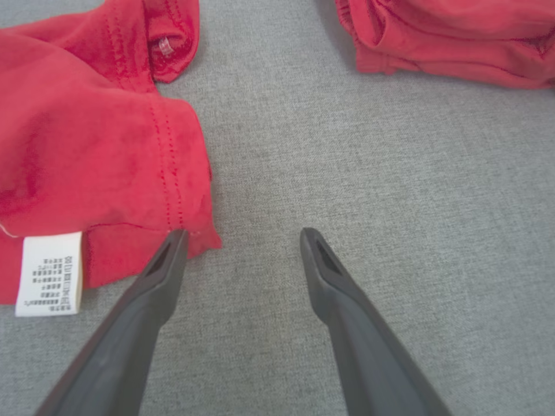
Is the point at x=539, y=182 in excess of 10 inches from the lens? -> no
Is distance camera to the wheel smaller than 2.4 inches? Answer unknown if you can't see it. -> unknown
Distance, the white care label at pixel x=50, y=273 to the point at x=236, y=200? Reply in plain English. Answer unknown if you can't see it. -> Best guess: 3.3 inches.
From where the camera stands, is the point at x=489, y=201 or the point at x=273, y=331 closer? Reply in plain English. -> I'd say the point at x=273, y=331.
